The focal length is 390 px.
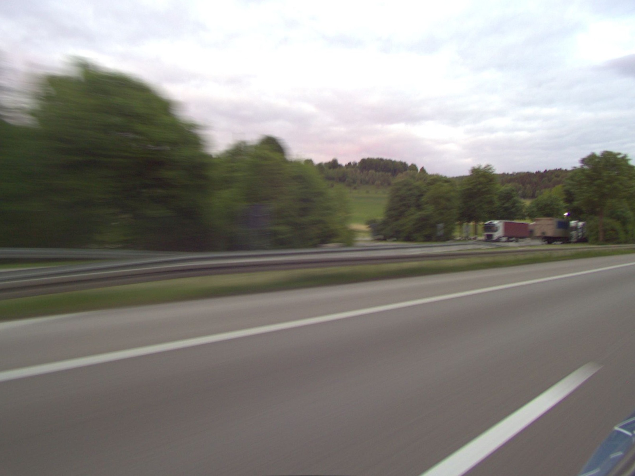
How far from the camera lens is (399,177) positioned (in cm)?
7610

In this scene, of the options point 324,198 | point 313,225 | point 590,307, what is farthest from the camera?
point 324,198

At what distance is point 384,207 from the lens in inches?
3019

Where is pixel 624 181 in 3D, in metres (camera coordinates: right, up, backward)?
(36.66, 6.52, -47.71)

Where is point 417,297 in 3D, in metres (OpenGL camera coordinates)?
(2.33, -1.34, -9.29)

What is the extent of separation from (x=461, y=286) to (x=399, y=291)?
2.21 meters

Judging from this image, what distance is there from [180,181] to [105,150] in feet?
23.0

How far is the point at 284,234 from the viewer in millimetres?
34350

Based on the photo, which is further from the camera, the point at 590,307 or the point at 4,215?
the point at 4,215

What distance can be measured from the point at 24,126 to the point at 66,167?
5.87 metres

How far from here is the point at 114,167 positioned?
1000 inches

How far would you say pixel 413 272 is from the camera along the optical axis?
14893 millimetres

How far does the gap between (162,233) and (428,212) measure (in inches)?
2050

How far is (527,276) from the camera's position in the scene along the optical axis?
47.4 ft

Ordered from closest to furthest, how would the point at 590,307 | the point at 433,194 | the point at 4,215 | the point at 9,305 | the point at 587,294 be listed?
the point at 9,305 < the point at 590,307 < the point at 587,294 < the point at 4,215 < the point at 433,194

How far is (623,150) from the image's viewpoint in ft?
158

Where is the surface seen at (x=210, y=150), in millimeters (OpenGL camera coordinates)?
(-7834, 6177, -28706)

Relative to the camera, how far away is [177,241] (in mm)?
26437

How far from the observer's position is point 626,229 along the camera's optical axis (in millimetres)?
52273

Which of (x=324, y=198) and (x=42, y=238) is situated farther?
(x=324, y=198)

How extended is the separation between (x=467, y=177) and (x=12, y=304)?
8235cm

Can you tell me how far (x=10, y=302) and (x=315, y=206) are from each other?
33.1m

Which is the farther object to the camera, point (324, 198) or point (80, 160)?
point (324, 198)
